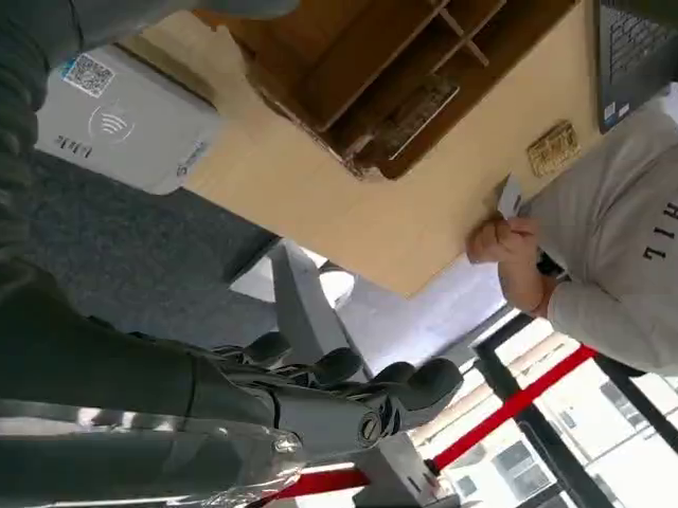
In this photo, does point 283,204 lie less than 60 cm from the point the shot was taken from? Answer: Yes
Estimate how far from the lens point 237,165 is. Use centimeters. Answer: 42.0 cm
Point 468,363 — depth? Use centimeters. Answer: 379.0 cm
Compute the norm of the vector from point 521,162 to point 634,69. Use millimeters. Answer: 174 mm
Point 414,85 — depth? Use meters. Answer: 0.289 m
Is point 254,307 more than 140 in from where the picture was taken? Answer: No
